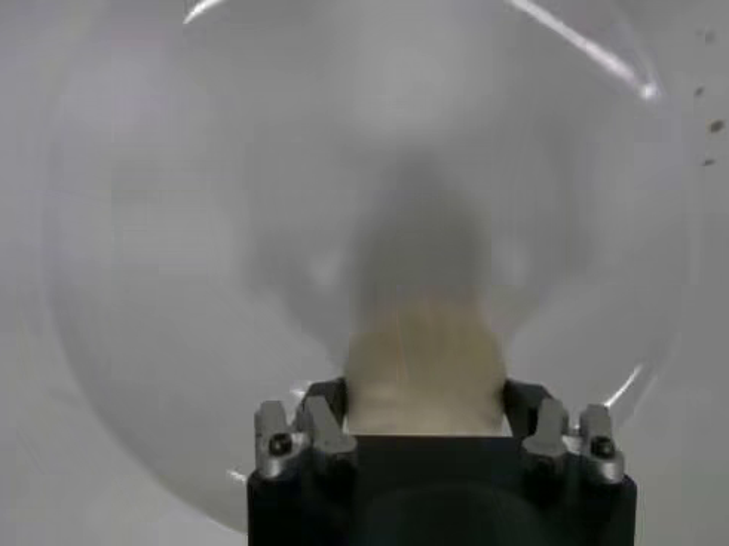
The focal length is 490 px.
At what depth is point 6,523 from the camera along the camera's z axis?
0.868 feet

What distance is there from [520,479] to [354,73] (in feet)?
0.666

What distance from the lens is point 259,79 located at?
25.1 cm

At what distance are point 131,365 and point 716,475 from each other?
0.322m

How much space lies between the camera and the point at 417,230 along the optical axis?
256 millimetres

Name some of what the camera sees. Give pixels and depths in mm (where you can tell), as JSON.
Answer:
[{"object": "plate", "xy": [187, 193], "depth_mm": 253}, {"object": "bun", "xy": [423, 368]}]

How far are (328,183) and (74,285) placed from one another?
0.443 ft

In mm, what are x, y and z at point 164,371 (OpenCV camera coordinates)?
(-102, 51, 259)

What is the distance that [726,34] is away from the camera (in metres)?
0.253

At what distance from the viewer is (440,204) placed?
0.255 metres

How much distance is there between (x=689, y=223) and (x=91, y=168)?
30.6cm

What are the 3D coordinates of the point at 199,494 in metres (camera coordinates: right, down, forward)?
(-0.085, 0.115, 0.260)

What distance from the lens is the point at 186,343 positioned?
0.258m

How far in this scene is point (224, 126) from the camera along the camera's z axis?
252mm

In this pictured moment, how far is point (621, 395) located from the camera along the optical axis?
257 mm
